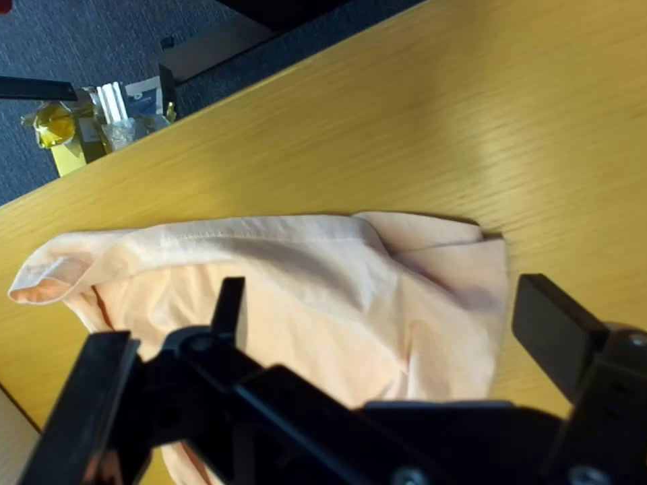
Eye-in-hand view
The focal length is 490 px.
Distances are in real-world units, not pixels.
- the spot at (141,155) to the spot at (180,426) straight line: 26.7 cm
- the spot at (240,62)-the spot at (645,31) closer to camera: the spot at (645,31)
- the spot at (141,155) distance from lens: 34.0 cm
- less depth (the spot at (300,55) vs the spot at (180,426)): the spot at (180,426)
- depth at the spot at (520,29): 29.2 cm
- est. distance the spot at (240,62) to the spot at (633,417): 114.4 cm
